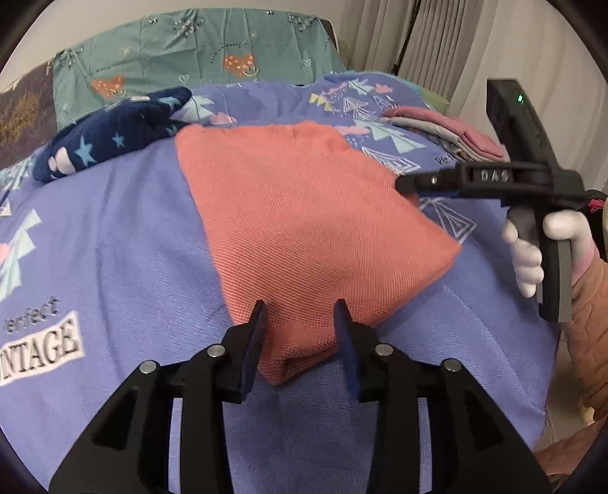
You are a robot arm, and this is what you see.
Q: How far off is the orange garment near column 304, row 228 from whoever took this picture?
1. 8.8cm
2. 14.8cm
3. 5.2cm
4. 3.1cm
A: 2.
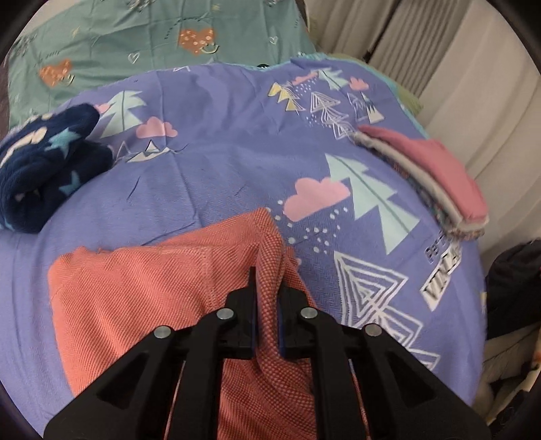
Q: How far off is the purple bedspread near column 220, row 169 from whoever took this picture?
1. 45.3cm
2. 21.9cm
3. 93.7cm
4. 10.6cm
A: 2.
